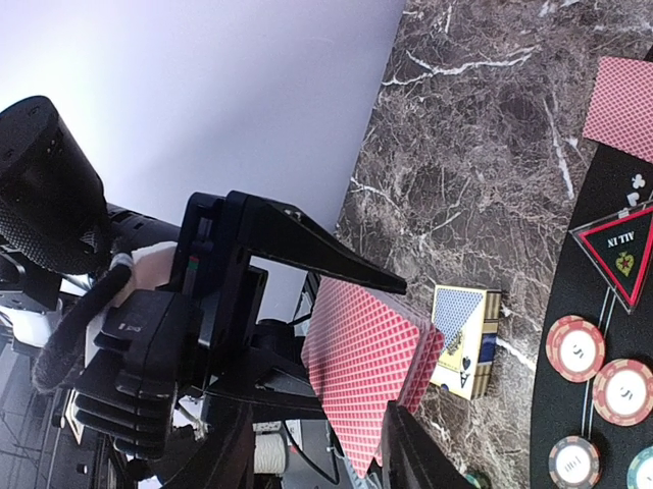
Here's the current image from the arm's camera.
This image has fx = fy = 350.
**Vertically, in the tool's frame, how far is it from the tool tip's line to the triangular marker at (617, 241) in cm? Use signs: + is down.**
-2.1

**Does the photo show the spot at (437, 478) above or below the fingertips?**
below

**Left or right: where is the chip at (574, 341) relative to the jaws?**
right

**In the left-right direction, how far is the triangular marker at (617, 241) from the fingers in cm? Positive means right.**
+18.1

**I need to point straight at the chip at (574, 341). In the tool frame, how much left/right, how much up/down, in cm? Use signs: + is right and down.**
+16.3, +4.4

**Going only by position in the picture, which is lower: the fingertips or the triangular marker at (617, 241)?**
the fingertips

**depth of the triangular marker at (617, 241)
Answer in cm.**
15.7

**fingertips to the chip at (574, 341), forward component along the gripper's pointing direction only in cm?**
7.0

